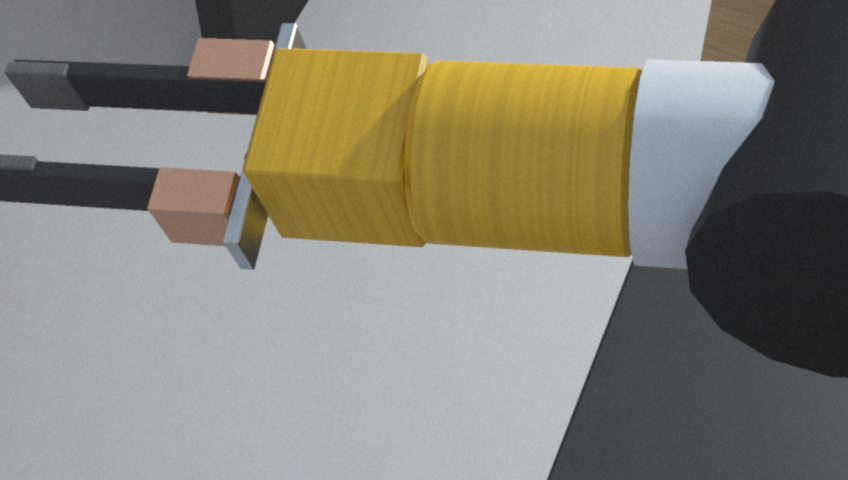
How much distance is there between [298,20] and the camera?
2303 millimetres

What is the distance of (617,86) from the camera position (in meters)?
0.492

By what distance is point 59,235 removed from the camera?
6.753ft

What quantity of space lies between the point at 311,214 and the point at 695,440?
370 millimetres

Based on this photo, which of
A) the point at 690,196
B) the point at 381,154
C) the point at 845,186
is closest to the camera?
the point at 845,186

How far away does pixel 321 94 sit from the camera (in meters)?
0.523

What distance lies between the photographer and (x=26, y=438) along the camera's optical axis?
1.867 m

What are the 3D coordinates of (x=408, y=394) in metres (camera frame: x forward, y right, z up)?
(1.898, -0.019, -0.194)

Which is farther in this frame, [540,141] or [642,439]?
[642,439]

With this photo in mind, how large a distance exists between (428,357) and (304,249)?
0.241 metres

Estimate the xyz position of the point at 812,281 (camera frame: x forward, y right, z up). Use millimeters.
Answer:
(465, 119, -13)

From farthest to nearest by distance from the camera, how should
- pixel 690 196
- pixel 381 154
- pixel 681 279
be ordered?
1. pixel 681 279
2. pixel 381 154
3. pixel 690 196

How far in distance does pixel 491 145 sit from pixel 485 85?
2.3 cm

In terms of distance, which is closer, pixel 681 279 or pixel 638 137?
pixel 638 137

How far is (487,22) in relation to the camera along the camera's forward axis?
7.529ft

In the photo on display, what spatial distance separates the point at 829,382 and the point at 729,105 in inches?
16.32

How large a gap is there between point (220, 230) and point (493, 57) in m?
1.747

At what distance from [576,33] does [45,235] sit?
83.4 centimetres

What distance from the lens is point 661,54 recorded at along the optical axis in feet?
7.379

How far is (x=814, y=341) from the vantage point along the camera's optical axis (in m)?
0.488

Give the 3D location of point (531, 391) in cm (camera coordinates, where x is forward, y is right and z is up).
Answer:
(189.8, 13.5, -19.0)

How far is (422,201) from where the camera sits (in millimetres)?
504
